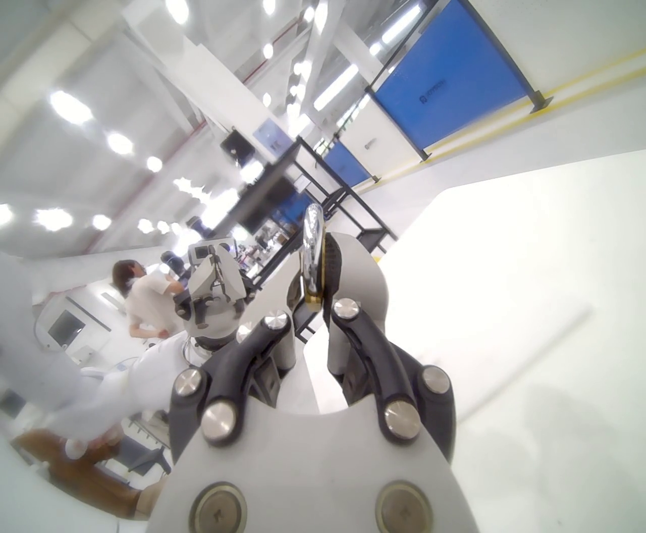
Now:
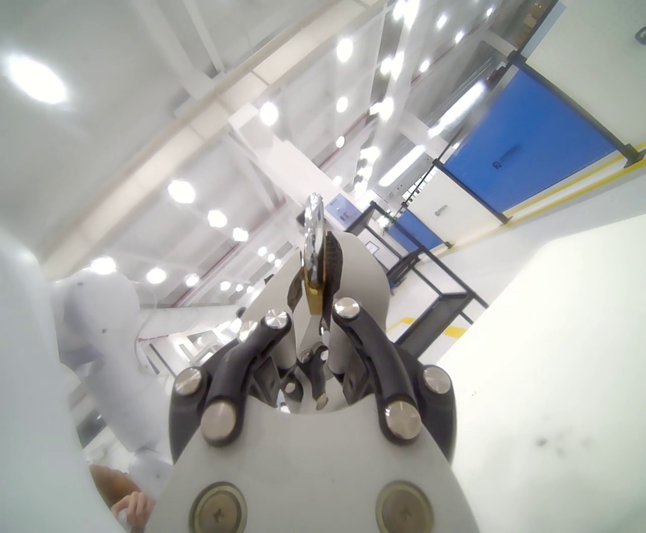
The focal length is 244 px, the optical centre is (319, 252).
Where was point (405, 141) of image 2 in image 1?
[340, 57]
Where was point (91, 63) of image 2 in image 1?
out of view
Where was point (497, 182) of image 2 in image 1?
[423, 118]
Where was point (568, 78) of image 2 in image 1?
[497, 15]
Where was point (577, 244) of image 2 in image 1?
[461, 193]
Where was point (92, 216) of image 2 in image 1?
out of view
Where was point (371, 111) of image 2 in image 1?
[305, 16]
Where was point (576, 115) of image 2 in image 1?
[498, 56]
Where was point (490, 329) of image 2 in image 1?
[387, 265]
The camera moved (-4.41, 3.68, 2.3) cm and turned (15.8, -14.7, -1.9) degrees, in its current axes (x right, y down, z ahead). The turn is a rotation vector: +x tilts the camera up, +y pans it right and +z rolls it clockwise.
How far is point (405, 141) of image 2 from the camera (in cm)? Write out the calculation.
Match in image 1: (340, 57)
Lens distortion: small
With the camera's turn undone = (340, 57) rotated by (-15.8, 14.7, 1.9) degrees = (402, 144)
Shift in x = 402 − 405 = -3 px, too small to triangulate
Depth ≈ 652.7 cm
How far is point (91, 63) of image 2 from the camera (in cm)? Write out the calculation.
Match in image 1: out of view, so can't triangulate
Depth ≈ 236.7 cm
